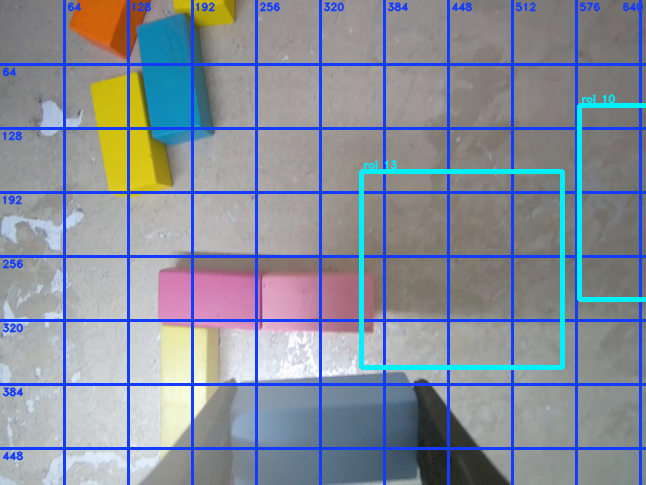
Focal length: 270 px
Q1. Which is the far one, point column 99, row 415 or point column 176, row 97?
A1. point column 99, row 415

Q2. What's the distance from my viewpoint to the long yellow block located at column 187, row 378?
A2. about 15.5 cm

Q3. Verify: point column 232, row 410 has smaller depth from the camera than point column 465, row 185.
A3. yes

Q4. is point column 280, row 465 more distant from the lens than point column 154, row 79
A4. no

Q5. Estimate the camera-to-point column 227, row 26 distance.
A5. about 16.1 cm

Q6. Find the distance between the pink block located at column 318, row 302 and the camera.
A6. about 14.6 cm

